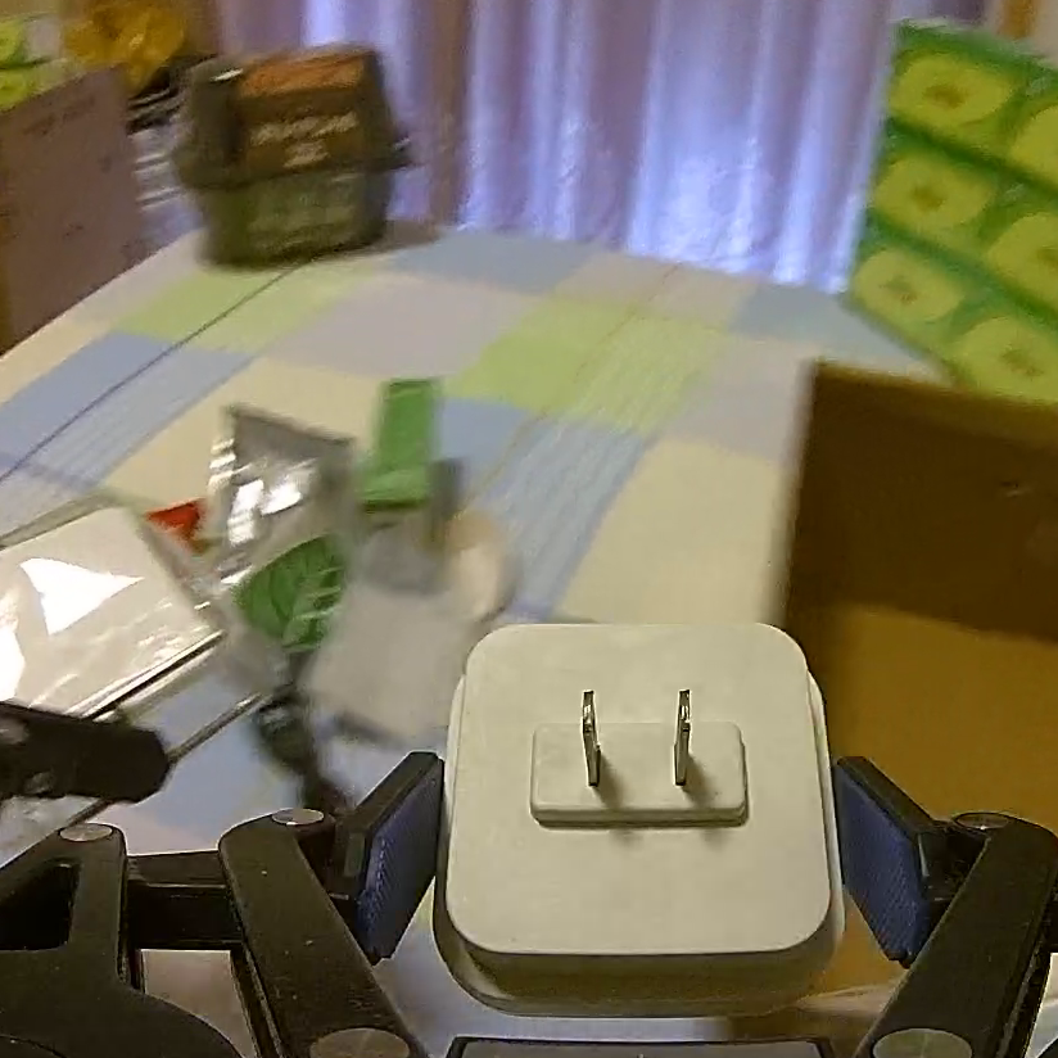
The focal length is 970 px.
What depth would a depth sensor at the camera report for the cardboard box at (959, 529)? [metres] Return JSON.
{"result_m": 0.432}
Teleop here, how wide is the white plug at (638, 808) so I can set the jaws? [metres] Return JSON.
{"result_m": 0.051}
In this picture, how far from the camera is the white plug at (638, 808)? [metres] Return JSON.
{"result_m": 0.122}
